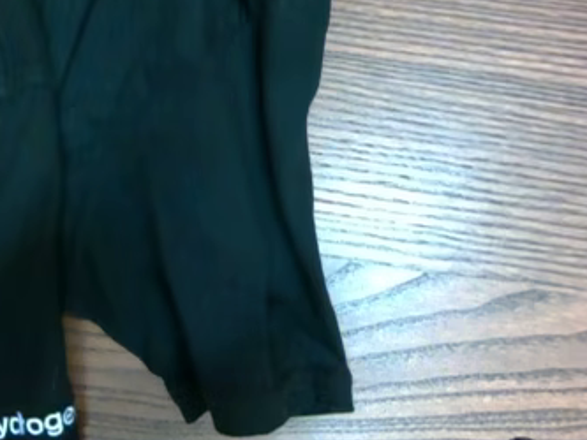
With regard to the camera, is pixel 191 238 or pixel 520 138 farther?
pixel 520 138

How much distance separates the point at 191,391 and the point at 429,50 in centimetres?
17.8

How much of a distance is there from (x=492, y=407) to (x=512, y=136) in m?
0.119

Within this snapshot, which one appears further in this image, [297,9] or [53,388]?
[297,9]

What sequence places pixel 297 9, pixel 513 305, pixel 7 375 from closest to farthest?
pixel 7 375 → pixel 297 9 → pixel 513 305

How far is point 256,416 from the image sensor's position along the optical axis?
0.213m

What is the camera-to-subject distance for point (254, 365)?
217 mm

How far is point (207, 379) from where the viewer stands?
0.212m

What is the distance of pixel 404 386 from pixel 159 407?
0.108m

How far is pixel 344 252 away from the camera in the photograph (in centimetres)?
25.4

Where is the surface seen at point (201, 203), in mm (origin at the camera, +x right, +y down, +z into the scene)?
(-36, -6, 222)

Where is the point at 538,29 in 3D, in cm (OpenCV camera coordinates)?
(10.6, -8.3, 26.9)

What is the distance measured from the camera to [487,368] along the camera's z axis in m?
0.259

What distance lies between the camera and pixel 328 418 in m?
0.250

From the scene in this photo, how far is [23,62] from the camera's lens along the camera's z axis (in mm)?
223

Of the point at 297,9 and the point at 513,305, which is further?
the point at 513,305

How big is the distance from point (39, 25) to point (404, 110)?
0.515ft

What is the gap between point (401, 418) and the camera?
0.254 m

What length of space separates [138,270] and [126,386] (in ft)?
0.176

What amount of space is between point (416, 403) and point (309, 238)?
3.49 inches

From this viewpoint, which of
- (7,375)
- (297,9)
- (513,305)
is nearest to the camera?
(7,375)

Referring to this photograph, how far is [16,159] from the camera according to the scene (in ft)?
0.723

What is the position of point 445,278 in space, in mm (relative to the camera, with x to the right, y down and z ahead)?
(65, 26, 259)
